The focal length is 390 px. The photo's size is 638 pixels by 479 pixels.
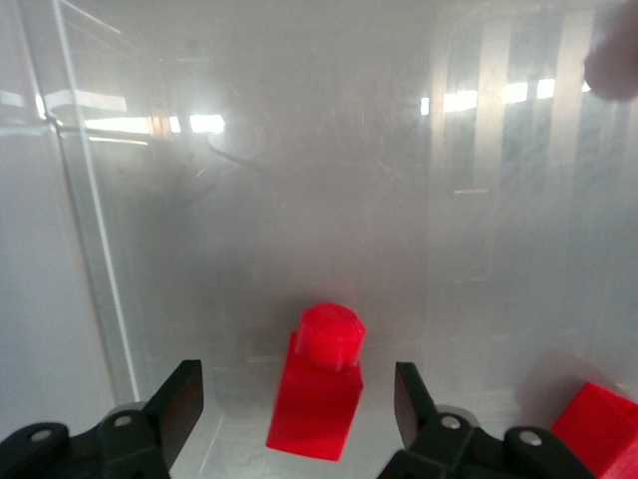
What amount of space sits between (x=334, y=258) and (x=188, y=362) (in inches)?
2.82

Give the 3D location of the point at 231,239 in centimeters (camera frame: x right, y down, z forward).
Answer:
(-3.9, -0.2, 16.7)

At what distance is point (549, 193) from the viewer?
0.522ft

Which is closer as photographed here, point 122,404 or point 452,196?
point 452,196

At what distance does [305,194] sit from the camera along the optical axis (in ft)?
0.527

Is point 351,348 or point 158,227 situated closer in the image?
point 351,348

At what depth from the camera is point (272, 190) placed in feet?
0.526

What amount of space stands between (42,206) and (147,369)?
8.7cm

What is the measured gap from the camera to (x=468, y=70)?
147 millimetres

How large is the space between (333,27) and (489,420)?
19.1cm

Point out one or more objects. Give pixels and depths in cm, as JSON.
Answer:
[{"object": "small red block", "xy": [317, 398], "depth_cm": 14.4}]

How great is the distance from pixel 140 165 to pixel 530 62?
0.160 m

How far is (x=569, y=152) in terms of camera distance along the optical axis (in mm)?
155

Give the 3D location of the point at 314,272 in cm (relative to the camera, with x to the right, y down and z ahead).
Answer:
(-0.3, 1.3, 17.0)

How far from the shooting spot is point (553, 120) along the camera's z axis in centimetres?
15.2

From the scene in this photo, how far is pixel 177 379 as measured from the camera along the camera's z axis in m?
0.136

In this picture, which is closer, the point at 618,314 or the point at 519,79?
the point at 519,79

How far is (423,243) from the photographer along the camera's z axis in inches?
6.51
